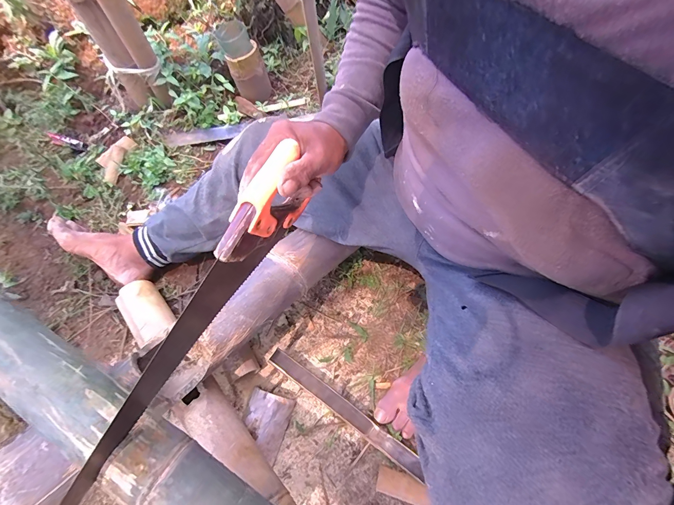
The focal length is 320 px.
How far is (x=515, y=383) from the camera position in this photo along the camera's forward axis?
0.636ft

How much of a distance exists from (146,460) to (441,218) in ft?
1.255

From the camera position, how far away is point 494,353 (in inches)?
8.69

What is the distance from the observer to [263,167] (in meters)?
0.329

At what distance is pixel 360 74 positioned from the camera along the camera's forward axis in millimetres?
370

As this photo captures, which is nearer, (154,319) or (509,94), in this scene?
(509,94)

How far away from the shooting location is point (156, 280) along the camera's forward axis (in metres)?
0.680

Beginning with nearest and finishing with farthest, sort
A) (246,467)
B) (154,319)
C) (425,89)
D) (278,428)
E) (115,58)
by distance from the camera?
(425,89), (246,467), (278,428), (154,319), (115,58)

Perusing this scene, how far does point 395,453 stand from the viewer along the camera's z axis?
504 millimetres

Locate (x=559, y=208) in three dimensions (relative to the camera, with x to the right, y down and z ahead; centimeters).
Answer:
(12.9, -2.6, 18.7)

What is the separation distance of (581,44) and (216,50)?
933 mm

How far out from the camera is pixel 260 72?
2.736 feet

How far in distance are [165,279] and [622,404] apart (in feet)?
2.391

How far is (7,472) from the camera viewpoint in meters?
0.371

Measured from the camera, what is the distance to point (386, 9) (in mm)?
368

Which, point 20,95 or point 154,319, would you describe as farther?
point 20,95

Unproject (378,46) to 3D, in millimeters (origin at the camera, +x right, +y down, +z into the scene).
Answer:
(49, -241, 375)

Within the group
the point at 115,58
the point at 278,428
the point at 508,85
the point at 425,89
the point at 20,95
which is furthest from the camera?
the point at 20,95

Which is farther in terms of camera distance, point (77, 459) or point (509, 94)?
point (77, 459)

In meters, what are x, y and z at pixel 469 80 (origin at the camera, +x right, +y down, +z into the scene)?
(0.087, -0.112, 0.209)

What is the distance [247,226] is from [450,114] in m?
0.207

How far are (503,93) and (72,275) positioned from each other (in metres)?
0.865

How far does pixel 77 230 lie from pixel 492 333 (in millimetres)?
786
